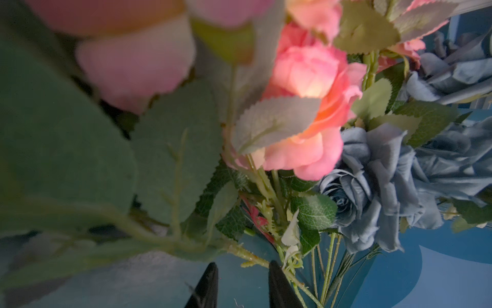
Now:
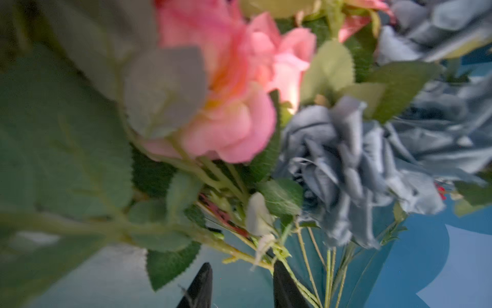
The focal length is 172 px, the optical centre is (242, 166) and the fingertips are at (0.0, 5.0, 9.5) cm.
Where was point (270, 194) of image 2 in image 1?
[310, 208]
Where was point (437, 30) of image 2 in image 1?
[453, 81]
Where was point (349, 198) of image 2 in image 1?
[380, 207]
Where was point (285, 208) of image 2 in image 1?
[319, 222]
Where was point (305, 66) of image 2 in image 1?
[361, 96]
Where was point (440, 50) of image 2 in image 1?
[454, 97]
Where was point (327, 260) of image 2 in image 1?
[326, 268]
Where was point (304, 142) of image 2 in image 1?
[343, 157]
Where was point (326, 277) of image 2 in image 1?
[324, 283]
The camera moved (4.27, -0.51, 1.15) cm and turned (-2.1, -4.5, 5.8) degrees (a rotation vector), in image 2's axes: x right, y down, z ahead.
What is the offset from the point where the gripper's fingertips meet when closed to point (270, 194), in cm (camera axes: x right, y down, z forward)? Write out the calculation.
In image 1: (310, 208)
Lens distortion: small
Without the rotation = (310, 208) rotated by (2.1, 4.5, -5.8) degrees = (329, 195)
Shift in x = 329 - 270 = 59 px
Pixels from centre = 329 - 242 = 87 px
Depth = (focal length * move right - pixels from centre * move ahead) / shift = (172 * 4.27 - 87 * 1.15) / 59 = (734.44 - 100.05) / 59 = 634.39 / 59 = 10.8 cm
Right of the camera: about 1.8 cm
Down from the camera: about 1.6 cm
Offset = (right, down, depth) - fingertips = (1.8, 1.6, 10.8) - (0.0, 5.0, 9.5) = (1.8, -3.4, 1.3) cm
Would the fingertips close on that exact spot? no
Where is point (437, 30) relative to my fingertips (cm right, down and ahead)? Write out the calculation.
In image 1: (453, 81)
Lens distortion: small
Without the rotation = (453, 81) rotated by (2.1, 4.5, -5.8) degrees = (484, 38)
Shift in x = 484 - 437 = 47 px
Pixels from centre = 484 - 242 = 242 px
Depth = (focal length * move right - pixels from centre * move ahead) / shift = (172 * 4.27 - 242 * 1.15) / 47 = (734.44 - 278.3) / 47 = 456.14 / 47 = 9.7 cm
Right of the camera: about 10.9 cm
Down from the camera: about -7.2 cm
Offset = (right, down, depth) - fingertips = (10.9, -7.2, 9.7) - (0.0, 5.0, 9.5) = (10.9, -12.2, 0.2) cm
Would the fingertips close on that exact spot? no
